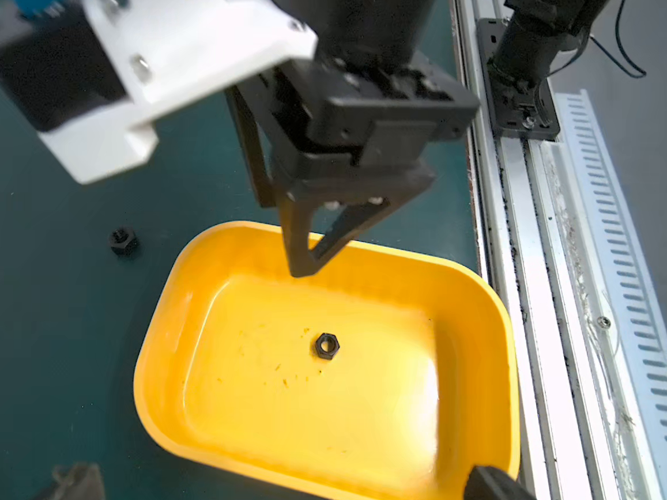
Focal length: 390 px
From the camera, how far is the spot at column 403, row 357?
~32.2 cm.

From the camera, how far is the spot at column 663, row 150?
~46.7 cm.

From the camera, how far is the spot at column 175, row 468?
~26.4 cm.

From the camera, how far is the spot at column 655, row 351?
~35.0 cm.

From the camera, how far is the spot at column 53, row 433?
~26.4 cm.

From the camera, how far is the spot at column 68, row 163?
~11.5 cm.

